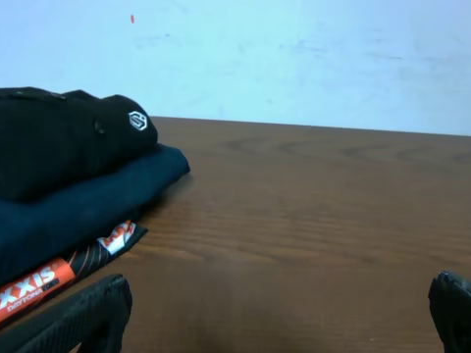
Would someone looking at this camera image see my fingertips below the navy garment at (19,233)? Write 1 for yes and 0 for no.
1

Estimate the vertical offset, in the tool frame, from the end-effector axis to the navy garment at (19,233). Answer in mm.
60 mm down

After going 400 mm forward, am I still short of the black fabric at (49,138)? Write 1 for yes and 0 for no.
0

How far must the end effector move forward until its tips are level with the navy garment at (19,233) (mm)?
Around 109 mm

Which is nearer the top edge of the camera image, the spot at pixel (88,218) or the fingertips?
The spot at pixel (88,218)

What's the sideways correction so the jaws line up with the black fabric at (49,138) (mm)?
183 mm left

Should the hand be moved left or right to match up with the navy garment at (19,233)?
Left

